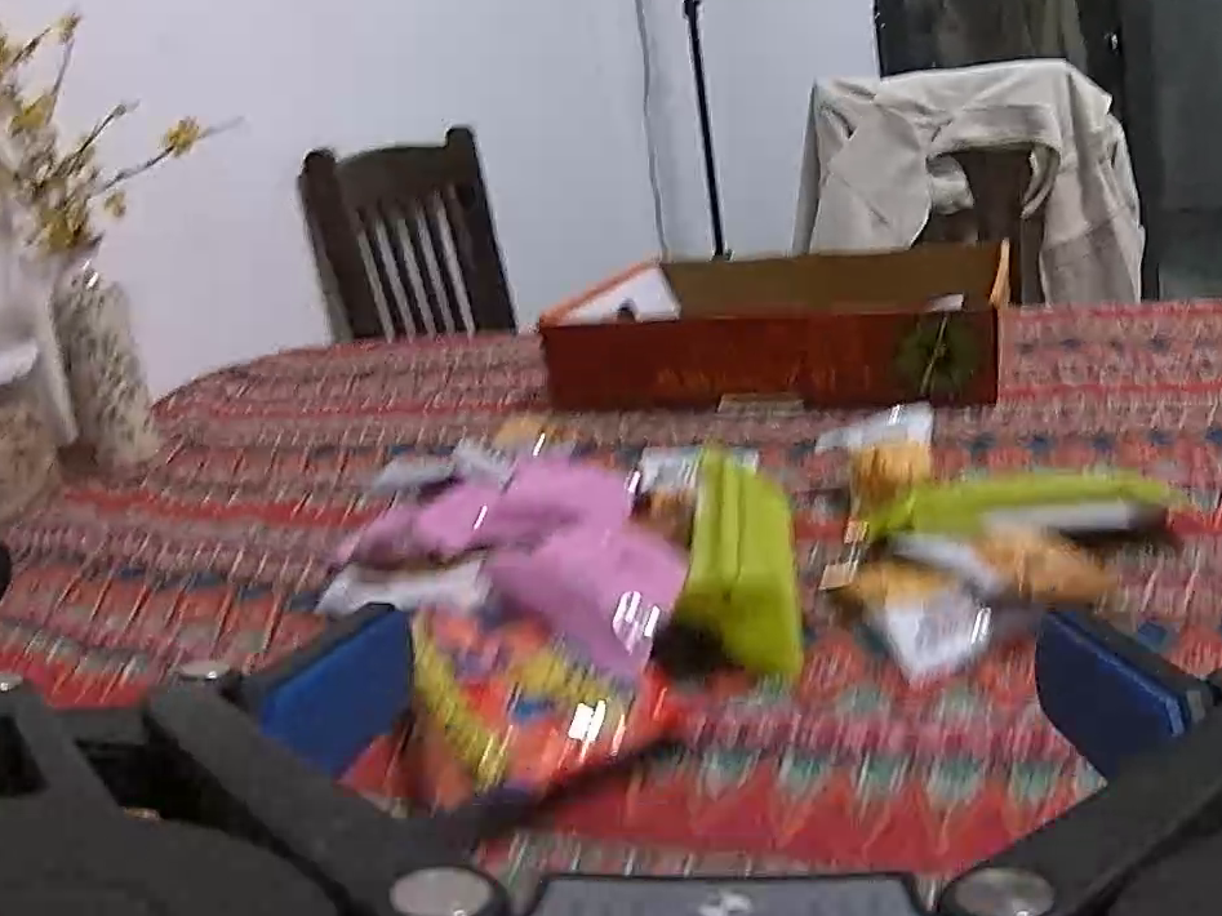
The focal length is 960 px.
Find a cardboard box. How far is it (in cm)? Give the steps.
Position in the image: (814, 325)
Edges: (538, 330), (1000, 323)
Size in pixels = sqrt((1000 - 538)**2 + (330 - 323)**2) = 462 px
Real size ~ 32.4 cm
Distance = focal length * real size / size in pixels = 960 * 32.4 / 462 = 67.3 cm
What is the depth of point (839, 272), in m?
0.837
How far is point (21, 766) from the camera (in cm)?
6.7
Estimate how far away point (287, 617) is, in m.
0.432
